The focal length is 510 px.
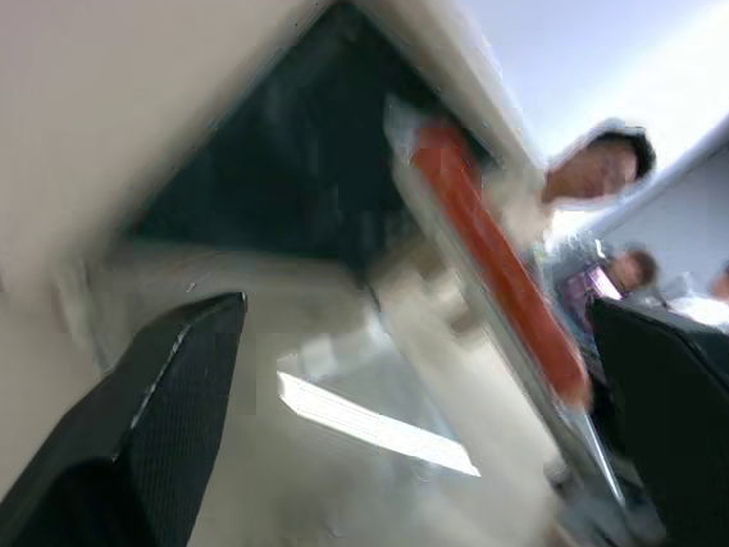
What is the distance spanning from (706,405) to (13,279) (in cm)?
22.6

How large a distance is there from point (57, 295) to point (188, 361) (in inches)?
6.48

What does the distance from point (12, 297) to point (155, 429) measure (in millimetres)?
170

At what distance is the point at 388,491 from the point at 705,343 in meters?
0.245

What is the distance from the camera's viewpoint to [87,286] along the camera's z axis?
8.46 inches

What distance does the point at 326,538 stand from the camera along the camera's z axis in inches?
9.11

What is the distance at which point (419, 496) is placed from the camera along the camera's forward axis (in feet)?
0.991

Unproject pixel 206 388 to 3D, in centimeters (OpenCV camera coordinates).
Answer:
(-2.5, 1.8, 8.1)

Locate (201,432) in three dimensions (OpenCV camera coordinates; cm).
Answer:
(-2.5, 2.4, 7.8)

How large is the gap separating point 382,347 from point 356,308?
0.116 feet

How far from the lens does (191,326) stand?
0.076m

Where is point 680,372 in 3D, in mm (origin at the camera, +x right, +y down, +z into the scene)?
(45, 14, 70)

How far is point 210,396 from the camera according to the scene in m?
0.083

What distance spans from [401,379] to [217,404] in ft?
0.959

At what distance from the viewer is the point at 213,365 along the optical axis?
8.4 cm

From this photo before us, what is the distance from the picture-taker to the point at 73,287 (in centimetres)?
21.1

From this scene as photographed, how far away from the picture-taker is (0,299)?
0.628 feet

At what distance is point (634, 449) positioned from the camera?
8.0 cm
